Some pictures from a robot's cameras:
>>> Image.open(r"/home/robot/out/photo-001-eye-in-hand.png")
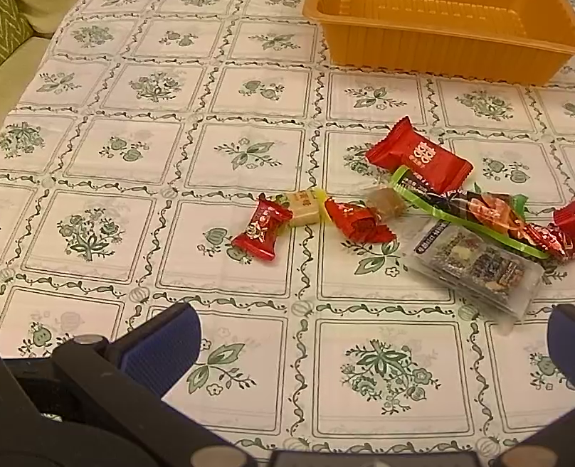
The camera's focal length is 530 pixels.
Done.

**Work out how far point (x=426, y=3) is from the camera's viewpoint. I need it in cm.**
57 centimetres

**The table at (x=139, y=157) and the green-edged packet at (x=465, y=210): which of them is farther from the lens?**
The table

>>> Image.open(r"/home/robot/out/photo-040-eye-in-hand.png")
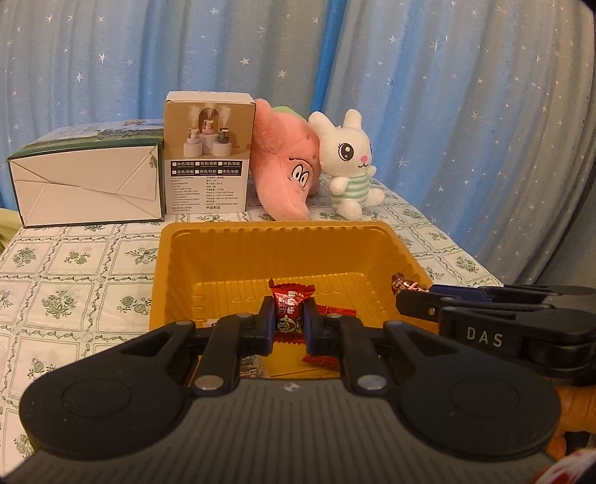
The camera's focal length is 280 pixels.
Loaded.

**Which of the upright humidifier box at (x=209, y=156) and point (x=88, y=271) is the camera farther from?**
The upright humidifier box at (x=209, y=156)

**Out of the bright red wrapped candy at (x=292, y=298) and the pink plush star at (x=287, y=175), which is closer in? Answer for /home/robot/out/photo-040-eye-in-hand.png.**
The bright red wrapped candy

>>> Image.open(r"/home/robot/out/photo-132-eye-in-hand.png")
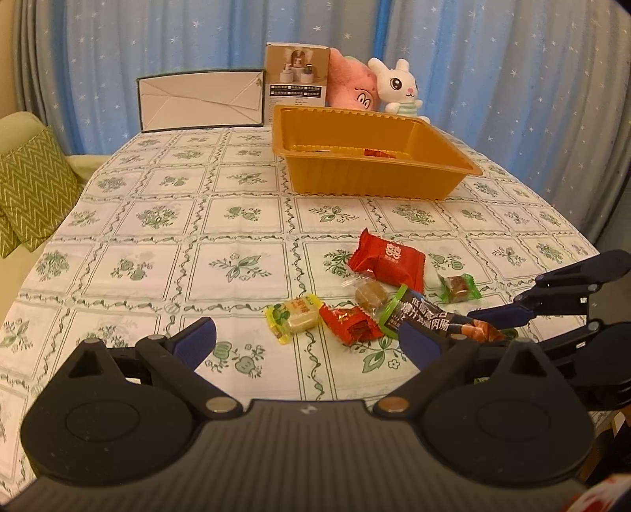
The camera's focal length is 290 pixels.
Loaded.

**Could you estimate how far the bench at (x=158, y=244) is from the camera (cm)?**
26 centimetres

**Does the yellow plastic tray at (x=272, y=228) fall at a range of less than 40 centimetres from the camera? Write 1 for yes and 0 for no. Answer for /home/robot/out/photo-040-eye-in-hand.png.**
1

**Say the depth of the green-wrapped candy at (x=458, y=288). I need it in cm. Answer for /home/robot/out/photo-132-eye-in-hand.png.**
23 centimetres

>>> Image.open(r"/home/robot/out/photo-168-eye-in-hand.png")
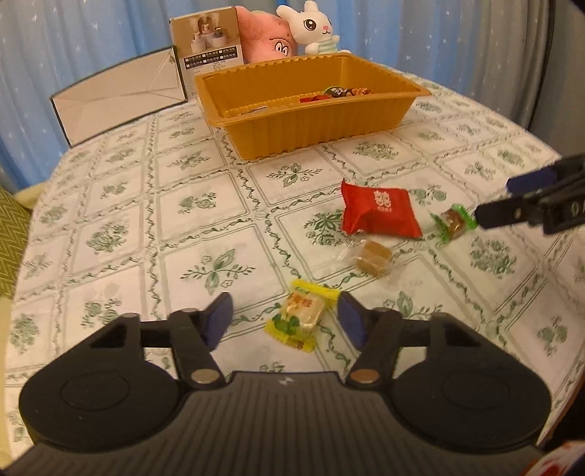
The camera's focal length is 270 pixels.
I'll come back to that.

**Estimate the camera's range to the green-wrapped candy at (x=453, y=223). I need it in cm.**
19 centimetres

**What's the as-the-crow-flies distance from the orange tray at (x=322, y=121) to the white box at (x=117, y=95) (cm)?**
42 centimetres

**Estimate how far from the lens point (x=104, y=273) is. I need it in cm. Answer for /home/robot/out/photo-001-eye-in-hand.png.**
34 centimetres

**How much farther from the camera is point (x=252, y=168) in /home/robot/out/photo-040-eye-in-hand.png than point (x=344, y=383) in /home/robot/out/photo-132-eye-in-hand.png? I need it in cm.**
29 centimetres

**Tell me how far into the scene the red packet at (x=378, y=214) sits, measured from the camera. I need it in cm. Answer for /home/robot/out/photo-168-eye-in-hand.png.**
19 centimetres

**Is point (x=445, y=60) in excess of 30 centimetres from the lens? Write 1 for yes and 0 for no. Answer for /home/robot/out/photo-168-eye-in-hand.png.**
1

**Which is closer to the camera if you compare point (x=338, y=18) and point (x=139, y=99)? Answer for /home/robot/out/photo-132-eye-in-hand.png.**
Point (x=139, y=99)

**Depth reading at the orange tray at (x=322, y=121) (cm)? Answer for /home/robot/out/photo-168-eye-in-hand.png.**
28 centimetres

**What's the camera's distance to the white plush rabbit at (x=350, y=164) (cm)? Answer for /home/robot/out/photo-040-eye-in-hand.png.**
45 centimetres

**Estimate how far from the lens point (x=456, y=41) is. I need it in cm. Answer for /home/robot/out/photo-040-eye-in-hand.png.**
54 centimetres

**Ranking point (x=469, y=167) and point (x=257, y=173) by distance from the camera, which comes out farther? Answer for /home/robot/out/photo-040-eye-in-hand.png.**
Point (x=469, y=167)

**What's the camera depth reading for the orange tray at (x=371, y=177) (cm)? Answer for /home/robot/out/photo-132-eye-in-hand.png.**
34 centimetres

